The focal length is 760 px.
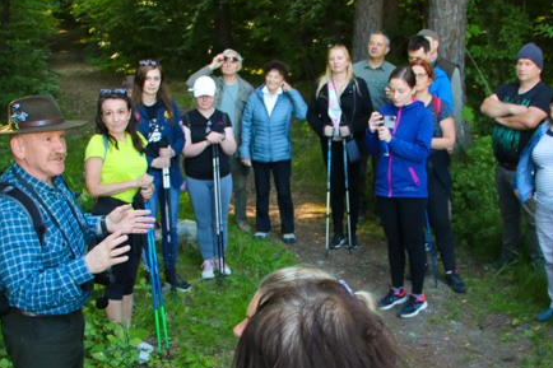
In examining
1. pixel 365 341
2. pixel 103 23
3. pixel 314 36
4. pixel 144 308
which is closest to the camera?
pixel 365 341

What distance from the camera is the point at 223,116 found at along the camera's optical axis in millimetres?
7146

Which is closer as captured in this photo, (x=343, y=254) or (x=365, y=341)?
(x=365, y=341)

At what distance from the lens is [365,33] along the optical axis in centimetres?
1128

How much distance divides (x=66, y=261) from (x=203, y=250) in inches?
154

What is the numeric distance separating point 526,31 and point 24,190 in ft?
38.4

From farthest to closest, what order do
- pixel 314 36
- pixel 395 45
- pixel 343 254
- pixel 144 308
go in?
pixel 314 36, pixel 395 45, pixel 343 254, pixel 144 308

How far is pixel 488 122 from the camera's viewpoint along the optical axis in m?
12.5

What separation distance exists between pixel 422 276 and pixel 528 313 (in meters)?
0.95

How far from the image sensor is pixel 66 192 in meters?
3.50

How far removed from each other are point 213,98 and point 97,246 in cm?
409

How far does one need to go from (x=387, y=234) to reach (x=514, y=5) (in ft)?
30.1

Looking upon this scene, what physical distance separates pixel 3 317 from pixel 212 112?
13.3 feet

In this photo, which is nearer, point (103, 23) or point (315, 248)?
point (315, 248)

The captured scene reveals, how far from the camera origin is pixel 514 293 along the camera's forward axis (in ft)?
21.9

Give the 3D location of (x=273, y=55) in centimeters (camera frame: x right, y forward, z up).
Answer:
(-6, 1961, 323)

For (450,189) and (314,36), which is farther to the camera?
(314,36)

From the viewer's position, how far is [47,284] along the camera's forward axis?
3.15 m

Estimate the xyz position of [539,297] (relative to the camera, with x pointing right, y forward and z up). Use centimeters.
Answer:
(232, 649, -100)

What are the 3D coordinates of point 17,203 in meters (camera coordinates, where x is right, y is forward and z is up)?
(-1.06, 3.18, -0.08)

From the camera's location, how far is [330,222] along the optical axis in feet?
29.1

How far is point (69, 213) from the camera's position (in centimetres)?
345

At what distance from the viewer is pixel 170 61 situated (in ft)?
68.0
